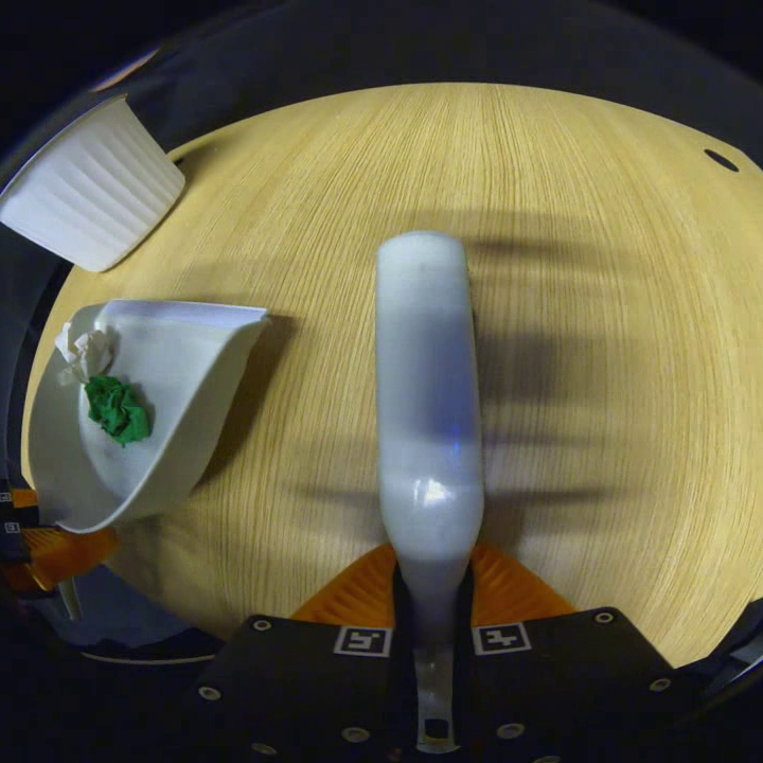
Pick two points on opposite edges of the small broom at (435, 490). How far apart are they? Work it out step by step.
Actual size ≈ 3.4 cm
Endpoints: (379, 493), (484, 489)
Size in pixels = √((484 - 379)² + (493 - 489)²) = 105 px
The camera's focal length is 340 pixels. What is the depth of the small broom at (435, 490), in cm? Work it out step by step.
Depth = focal length · actual size / size in pixels = 340 · 3.4 / 105 = 11.0 cm
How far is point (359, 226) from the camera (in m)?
0.209
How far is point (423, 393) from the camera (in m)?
0.107
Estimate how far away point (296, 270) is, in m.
0.210
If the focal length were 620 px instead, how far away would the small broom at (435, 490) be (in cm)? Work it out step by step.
Depth = focal length · actual size / size in pixels = 620 · 3.4 / 105 = 20.1 cm
